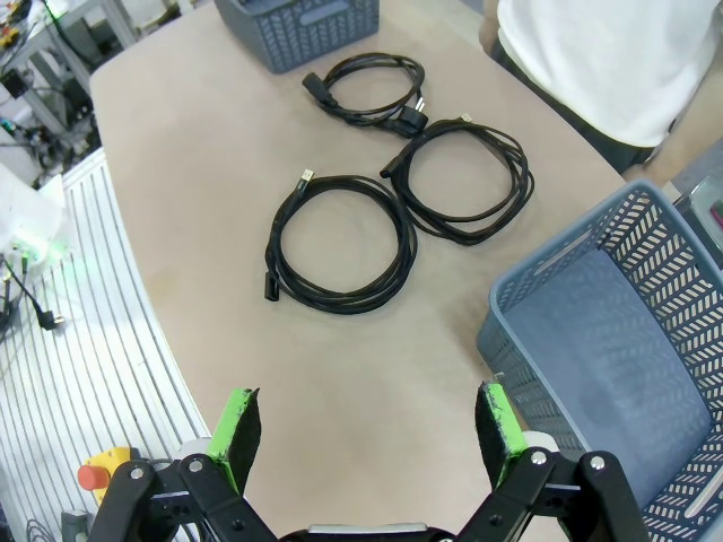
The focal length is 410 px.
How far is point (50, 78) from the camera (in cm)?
126.8
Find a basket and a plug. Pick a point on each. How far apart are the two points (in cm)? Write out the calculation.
Basket: at (601, 332), depth ≈ 39.5 cm
Plug: at (410, 123), depth ≈ 48.5 cm
Offset across the image ≈ 32.4 cm
Depth offset = 48.5 - 39.5 = 9.0 cm
Distance = sqrt(offset across the image^2 + depth offset^2) = sqrt(32.4^2 + 9.0^2) = 33.6 cm
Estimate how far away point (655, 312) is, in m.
0.387
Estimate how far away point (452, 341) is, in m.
0.411
